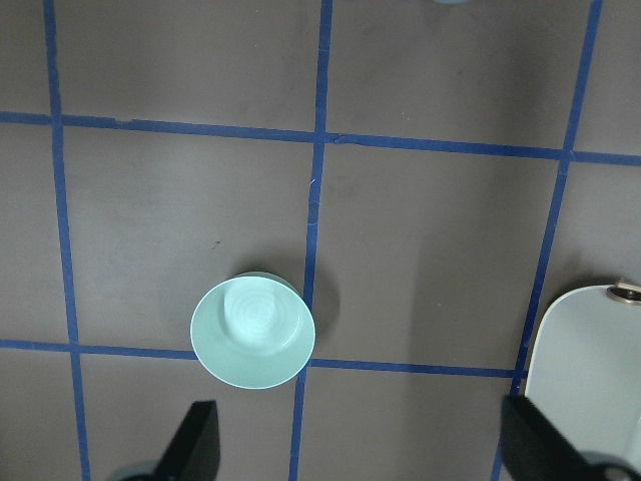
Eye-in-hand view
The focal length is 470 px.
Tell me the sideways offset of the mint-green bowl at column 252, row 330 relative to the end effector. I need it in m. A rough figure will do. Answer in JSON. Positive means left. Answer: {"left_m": 0.09}
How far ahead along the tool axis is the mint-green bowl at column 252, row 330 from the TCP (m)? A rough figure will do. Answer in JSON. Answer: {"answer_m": 0.32}
